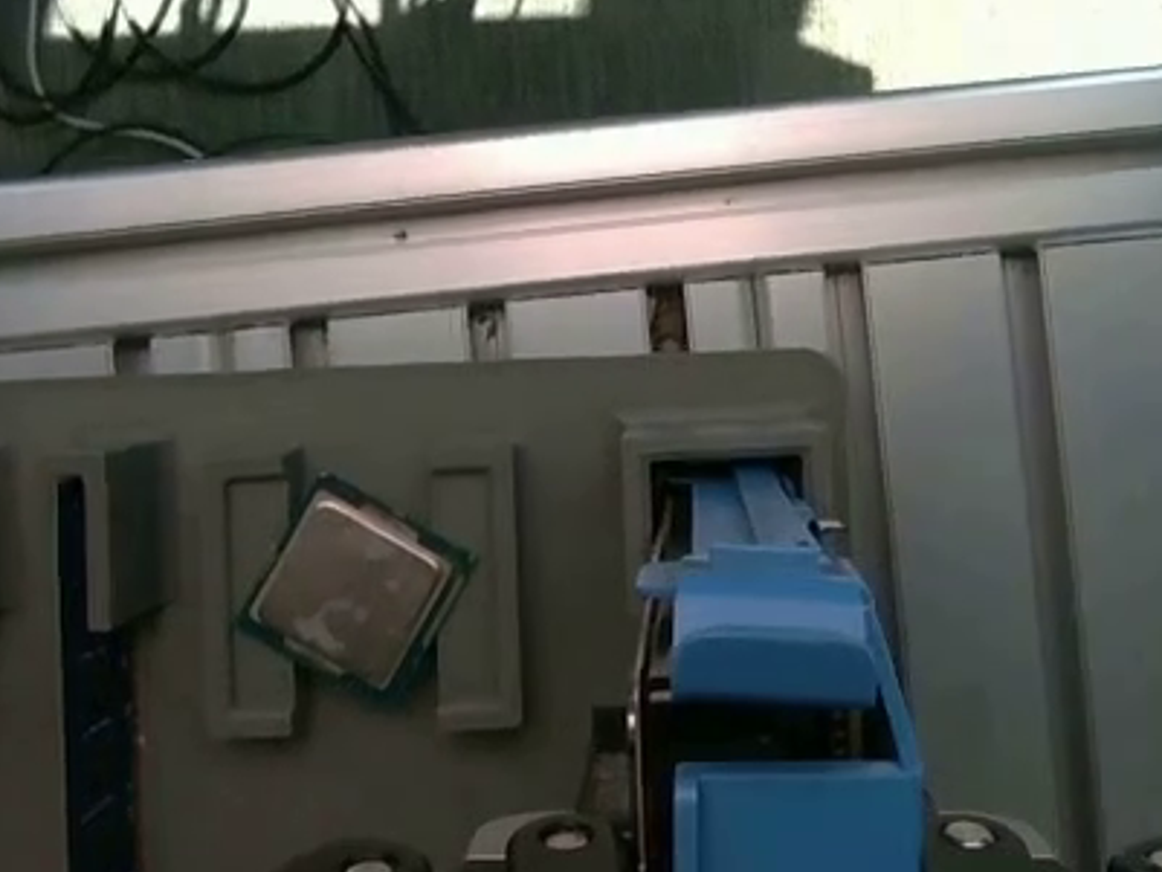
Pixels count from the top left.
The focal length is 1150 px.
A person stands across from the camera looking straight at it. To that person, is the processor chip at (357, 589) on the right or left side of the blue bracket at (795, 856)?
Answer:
right
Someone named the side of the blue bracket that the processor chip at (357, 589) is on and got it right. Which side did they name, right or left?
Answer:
left
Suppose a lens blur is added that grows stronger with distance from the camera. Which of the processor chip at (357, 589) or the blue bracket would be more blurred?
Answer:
the processor chip
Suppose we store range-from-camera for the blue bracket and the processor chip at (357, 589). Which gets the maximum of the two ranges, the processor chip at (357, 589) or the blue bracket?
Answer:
the processor chip
